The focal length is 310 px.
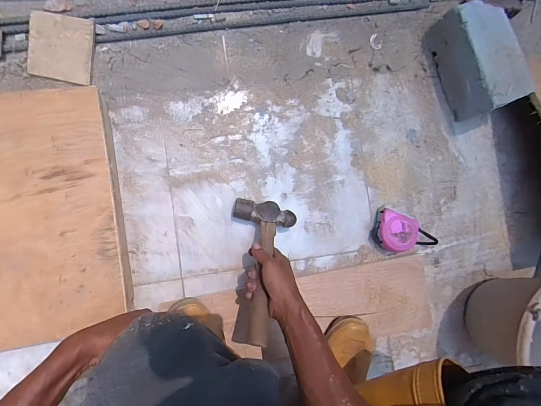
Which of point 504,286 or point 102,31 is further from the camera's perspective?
point 504,286

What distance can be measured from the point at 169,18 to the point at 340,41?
1.172 feet

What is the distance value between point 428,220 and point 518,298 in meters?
0.226

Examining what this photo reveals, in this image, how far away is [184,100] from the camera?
60.1 centimetres

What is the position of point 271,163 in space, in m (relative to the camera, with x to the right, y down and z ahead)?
(-0.001, -0.080, 0.633)

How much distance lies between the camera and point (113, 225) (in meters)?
0.499

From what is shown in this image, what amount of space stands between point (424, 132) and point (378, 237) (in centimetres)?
25.8

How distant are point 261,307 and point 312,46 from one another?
0.533 meters

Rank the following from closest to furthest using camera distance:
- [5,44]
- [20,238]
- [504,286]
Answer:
[20,238], [5,44], [504,286]

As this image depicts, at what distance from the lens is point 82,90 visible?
1.621 ft

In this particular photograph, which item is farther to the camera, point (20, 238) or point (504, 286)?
point (504, 286)

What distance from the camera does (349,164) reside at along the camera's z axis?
668 millimetres

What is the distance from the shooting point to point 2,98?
47.2 cm

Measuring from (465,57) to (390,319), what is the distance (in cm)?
54.9

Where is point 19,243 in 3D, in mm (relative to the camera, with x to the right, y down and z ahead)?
(-400, 65, 466)

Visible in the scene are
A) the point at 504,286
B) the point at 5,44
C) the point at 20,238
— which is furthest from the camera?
the point at 504,286

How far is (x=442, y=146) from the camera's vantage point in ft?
2.373

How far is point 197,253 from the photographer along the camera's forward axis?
0.596 m

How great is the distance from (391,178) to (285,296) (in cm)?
37.4

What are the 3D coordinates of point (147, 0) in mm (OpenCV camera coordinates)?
(-241, -394, 586)

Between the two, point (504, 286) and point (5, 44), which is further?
point (504, 286)

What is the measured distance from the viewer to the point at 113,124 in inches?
22.44

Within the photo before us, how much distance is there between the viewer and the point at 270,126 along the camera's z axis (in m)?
0.636
